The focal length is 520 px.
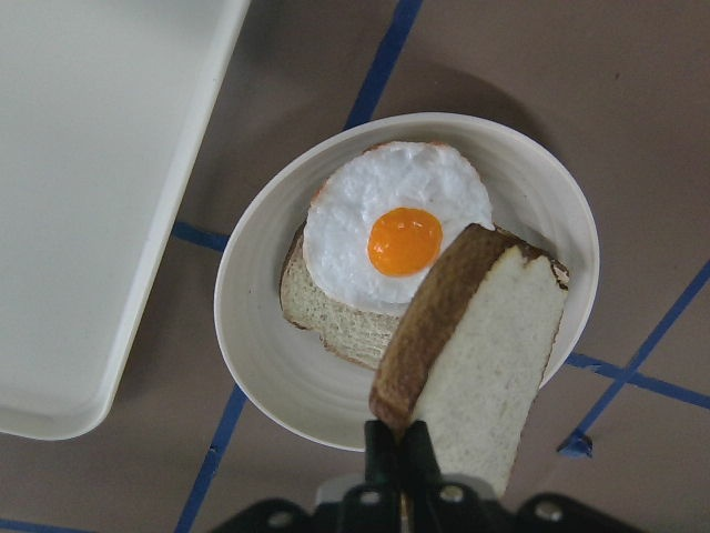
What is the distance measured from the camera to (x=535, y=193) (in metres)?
0.26

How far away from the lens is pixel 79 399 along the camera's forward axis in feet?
0.94

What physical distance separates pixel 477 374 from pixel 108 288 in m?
0.19

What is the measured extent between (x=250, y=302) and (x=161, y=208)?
63 mm

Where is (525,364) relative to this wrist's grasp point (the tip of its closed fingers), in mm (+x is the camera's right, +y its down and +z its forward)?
(52, -21, 35)

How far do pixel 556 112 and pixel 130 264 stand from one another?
0.22m

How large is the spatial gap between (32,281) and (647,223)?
0.33 metres

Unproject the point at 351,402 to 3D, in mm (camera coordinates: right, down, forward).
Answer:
(-3, 78, 300)

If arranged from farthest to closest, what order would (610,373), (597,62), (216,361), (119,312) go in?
(610,373) > (216,361) > (119,312) > (597,62)

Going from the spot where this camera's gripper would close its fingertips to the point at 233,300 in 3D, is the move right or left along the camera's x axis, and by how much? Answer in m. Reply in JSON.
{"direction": "left", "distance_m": 0.072}

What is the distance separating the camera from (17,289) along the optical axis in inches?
9.99

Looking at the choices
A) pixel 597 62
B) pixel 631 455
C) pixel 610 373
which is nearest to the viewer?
pixel 597 62

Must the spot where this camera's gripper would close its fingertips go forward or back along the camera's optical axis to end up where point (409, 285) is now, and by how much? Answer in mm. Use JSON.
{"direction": "forward", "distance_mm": 89}

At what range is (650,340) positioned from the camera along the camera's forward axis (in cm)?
33.3

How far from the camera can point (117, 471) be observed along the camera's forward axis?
0.32 m

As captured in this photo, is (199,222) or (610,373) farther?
(610,373)

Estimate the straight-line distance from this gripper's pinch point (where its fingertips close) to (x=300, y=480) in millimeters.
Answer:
205

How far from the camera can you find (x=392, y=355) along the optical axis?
0.16m

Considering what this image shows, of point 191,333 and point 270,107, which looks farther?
point 191,333

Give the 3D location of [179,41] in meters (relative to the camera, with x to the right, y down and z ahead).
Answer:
(-0.073, -0.094, 0.213)

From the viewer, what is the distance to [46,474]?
31.2 cm

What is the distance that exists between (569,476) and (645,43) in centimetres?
30.0

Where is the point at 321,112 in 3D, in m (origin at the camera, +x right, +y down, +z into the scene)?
(-0.016, -0.072, 0.237)

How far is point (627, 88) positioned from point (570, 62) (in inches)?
1.36

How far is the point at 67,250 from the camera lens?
24.8 centimetres

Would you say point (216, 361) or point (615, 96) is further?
point (216, 361)

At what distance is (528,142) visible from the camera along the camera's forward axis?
0.23 meters
